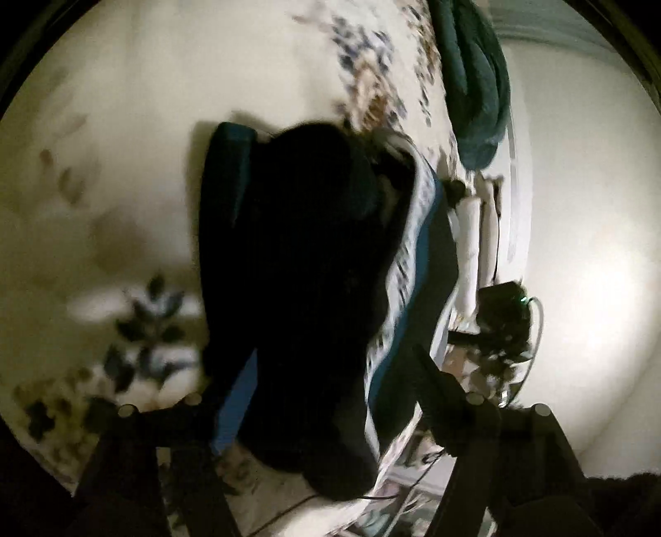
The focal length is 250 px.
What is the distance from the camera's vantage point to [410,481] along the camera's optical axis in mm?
1808

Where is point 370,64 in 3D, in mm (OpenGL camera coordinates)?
(43, 245, -212)

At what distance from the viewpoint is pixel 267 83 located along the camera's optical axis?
13.0 cm

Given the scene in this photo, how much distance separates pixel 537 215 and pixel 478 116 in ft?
3.897

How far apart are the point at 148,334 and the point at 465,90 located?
876mm

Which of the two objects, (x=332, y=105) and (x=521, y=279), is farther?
(x=521, y=279)

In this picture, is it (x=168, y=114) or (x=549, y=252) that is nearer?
(x=168, y=114)

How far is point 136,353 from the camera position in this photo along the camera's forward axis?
10.0cm

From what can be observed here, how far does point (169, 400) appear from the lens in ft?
0.382

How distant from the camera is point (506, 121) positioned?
0.741 meters

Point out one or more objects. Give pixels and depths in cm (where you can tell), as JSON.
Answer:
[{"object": "floral bedsheet", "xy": [124, 124]}, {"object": "dark teal garment", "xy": [475, 83], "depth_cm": 49.8}, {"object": "white patterned band", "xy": [409, 264]}, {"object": "black garment", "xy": [298, 269]}]

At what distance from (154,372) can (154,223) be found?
0.081 metres

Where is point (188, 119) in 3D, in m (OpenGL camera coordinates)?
(-0.081, 0.090, -0.106)

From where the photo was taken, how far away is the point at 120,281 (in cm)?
9.0

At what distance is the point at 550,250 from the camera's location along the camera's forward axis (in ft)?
4.221

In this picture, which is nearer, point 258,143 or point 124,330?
point 124,330

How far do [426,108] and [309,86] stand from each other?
398 millimetres

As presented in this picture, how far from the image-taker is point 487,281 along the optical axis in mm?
493
